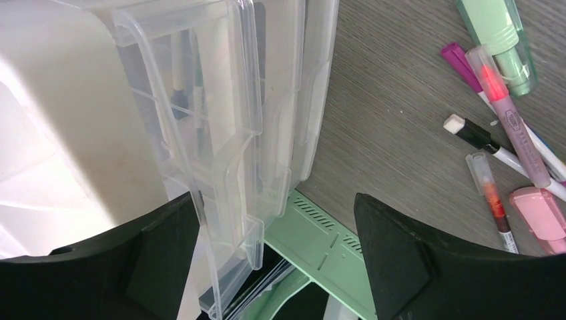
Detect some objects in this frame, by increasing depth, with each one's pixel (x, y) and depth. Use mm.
green glue bottle: [496, 25], 184 mm
purple marker: [482, 64], 194 mm
purple marker: [452, 53], 206 mm
orange marker: [483, 179], 246 mm

